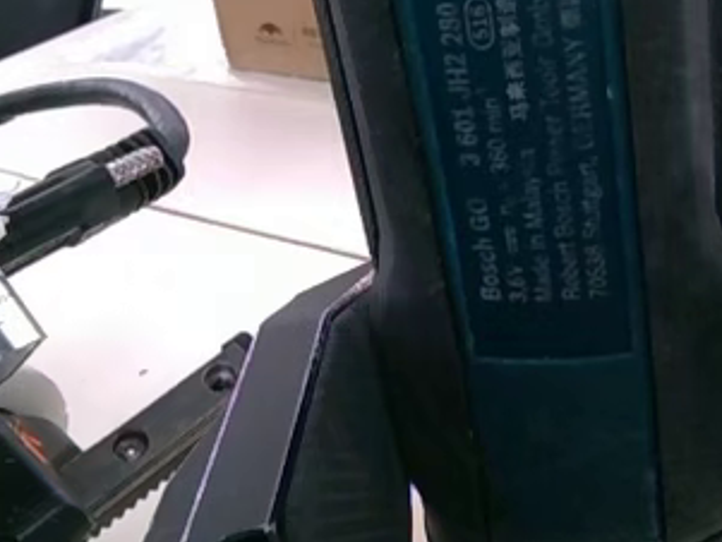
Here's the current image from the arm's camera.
**Depth of the point at (x=720, y=291) from the viewer? Use a full sentence.**
The point at (x=720, y=291) has a depth from the camera of 2.7 inches.

**What distance separates the point at (x=399, y=478) from the camera? Use a full sentence.**
In this image, the depth of the point at (x=399, y=478) is roughly 3.5 inches.

**what is distance of the point at (x=624, y=461) to the camera
Use a full sentence.**
Judging by eye, the point at (x=624, y=461) is 3.0 inches from the camera.

**How far is the point at (x=624, y=461) to the point at (x=596, y=147)? Use a full sentence.**
The distance of the point at (x=624, y=461) from the point at (x=596, y=147) is about 1.1 inches.

